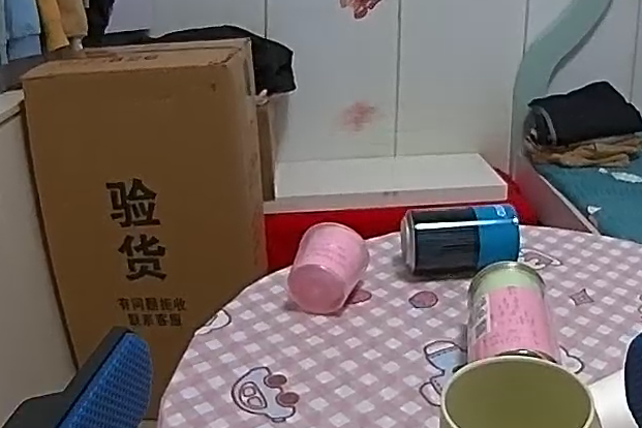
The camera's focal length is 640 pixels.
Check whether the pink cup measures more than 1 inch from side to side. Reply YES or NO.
YES
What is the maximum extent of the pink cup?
3.4 inches
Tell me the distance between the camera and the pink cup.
22.3 inches
